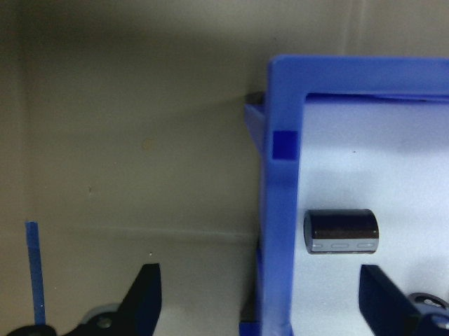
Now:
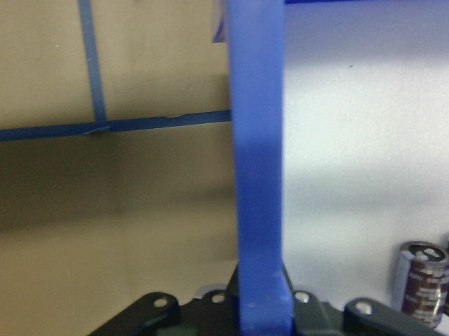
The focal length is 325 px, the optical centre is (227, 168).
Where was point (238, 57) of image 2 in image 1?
moved
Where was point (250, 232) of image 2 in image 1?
moved
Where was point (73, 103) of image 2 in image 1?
out of view
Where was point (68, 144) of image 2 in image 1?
out of view
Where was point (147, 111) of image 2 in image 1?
out of view
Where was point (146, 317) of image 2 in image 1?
on the gripper
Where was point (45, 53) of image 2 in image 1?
out of view
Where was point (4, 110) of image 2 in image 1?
out of view
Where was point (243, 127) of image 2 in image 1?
moved
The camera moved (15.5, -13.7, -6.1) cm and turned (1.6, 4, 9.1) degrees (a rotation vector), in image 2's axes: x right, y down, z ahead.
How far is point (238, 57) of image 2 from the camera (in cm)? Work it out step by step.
In image 1: it moved, so can't triangulate
Depth by eye ≈ 7.0 cm
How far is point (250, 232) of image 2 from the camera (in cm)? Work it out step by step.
In image 1: it moved, so can't triangulate
Depth by eye ≈ 8.4 cm
